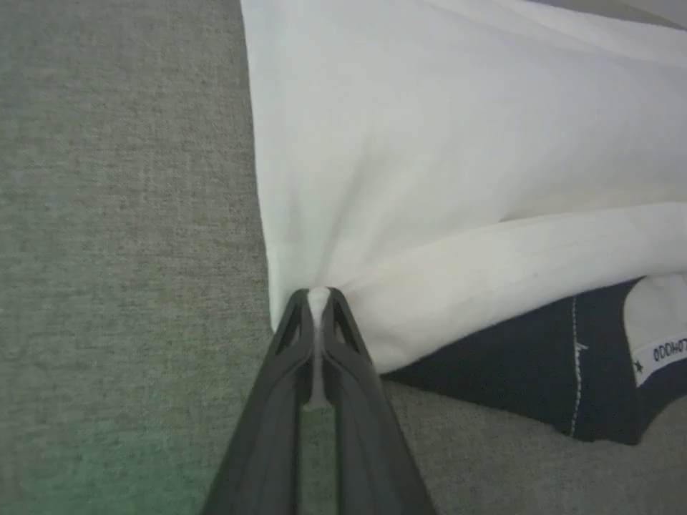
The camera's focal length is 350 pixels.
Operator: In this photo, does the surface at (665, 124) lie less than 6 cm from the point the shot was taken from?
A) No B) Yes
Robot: A
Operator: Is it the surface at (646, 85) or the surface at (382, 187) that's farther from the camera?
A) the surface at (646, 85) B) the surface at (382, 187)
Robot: A
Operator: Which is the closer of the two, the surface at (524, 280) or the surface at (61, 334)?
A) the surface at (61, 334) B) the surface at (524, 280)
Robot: A
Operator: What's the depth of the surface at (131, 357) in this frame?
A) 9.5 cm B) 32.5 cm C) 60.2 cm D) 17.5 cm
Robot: A
